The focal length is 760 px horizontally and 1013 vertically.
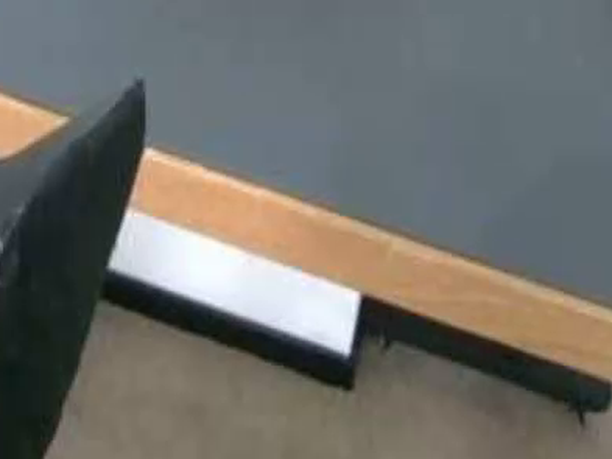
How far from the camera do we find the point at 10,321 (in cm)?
9.3

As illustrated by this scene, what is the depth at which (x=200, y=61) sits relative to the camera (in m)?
0.34

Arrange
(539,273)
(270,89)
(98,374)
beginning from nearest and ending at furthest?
(539,273)
(270,89)
(98,374)

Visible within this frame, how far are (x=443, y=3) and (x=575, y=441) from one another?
3.399 ft

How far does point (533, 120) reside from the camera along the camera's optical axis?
1.174 feet

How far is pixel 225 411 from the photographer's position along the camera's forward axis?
1.26 m

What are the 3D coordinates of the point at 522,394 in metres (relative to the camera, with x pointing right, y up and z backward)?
(0.392, -0.222, -1.356)

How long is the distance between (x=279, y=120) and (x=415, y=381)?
3.496 feet

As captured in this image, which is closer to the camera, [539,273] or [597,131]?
[539,273]

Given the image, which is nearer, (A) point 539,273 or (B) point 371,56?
(A) point 539,273

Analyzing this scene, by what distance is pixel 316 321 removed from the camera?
4.303 ft

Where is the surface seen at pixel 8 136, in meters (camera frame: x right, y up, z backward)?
(-0.120, 0.029, -0.318)

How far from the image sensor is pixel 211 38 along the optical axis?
357 mm

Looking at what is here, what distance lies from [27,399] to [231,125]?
0.23 m

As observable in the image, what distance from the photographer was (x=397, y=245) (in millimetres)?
296

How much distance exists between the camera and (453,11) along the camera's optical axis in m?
0.42

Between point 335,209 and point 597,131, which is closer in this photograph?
point 335,209

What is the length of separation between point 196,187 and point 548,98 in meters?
0.18

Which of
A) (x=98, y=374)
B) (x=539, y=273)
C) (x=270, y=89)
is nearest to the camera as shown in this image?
(x=539, y=273)

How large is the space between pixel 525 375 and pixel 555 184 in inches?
42.95

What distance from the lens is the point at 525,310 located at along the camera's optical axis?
11.55 inches

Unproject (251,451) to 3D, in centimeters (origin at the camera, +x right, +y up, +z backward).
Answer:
(-8.0, -25.6, -121.3)

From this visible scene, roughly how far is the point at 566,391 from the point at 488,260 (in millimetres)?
1150
